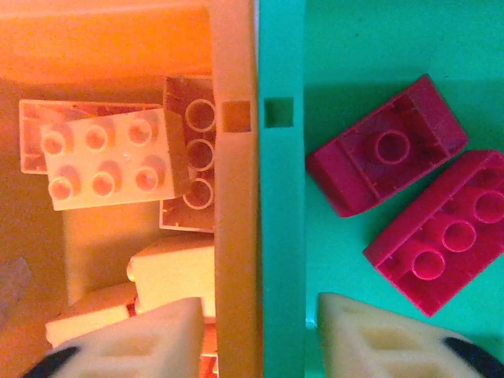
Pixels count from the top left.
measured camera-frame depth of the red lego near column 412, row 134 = 12.2 cm.
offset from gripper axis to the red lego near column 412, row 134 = 6.2 cm right, 4.1 cm up.
